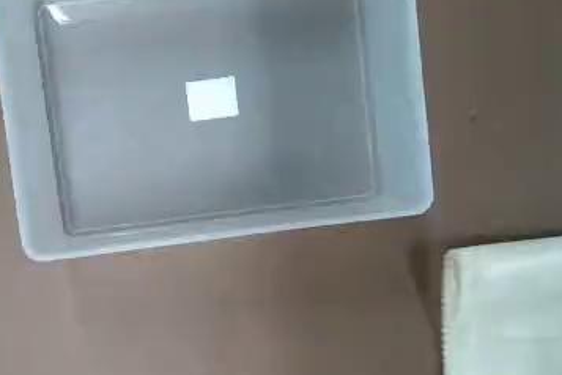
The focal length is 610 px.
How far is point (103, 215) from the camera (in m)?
0.579
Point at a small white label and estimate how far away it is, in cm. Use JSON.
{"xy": [211, 100], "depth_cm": 56.8}
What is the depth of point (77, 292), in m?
0.582
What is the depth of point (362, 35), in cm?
56.1
